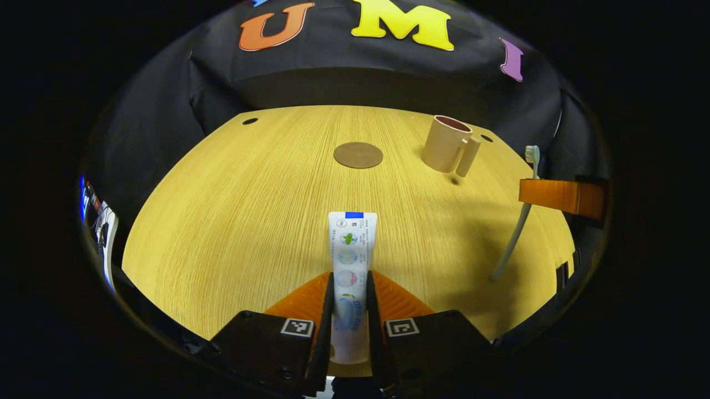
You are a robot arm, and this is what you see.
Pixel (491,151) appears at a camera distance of 38.9 cm.
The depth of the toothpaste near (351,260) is 12.8 cm.
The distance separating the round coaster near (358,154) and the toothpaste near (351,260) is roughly 23.3 cm.
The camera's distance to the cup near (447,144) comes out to 24.2 cm.
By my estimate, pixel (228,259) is 16.3 cm from the camera.
